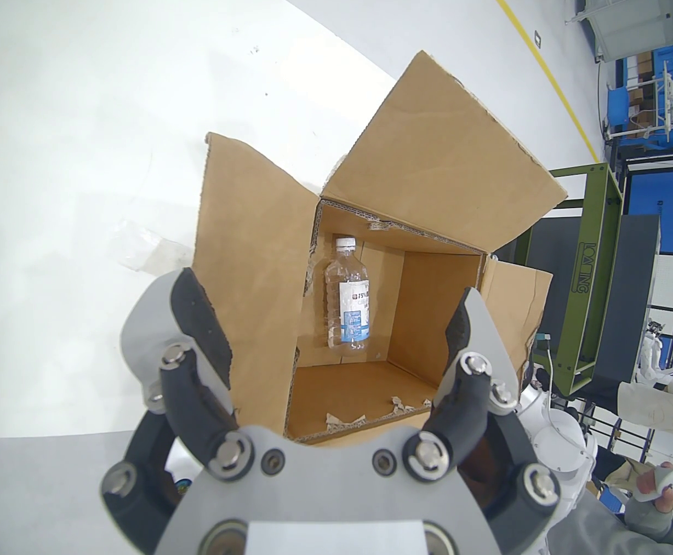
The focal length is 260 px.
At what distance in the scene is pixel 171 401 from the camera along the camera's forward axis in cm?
7.0

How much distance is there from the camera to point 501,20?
5.665 ft

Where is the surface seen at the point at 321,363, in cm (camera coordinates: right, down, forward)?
(-2.4, 14.5, 44.0)

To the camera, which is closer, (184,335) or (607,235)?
(184,335)

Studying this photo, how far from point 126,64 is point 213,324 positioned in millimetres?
341

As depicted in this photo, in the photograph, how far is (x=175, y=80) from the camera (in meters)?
0.283

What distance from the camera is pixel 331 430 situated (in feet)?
0.896

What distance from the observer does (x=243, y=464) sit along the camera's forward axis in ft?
0.183

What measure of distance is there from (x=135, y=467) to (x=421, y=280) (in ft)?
1.541

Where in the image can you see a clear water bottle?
(347, 297)

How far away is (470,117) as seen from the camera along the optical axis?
19.1 centimetres

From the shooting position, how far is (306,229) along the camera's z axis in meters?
0.197

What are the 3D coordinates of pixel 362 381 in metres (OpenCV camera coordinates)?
(0.040, 0.161, 0.403)

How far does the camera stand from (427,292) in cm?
47.2

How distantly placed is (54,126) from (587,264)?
3.899 ft

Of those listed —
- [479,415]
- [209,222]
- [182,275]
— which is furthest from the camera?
[209,222]

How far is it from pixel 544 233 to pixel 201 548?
169.9 cm

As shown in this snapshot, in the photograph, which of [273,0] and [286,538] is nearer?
[286,538]
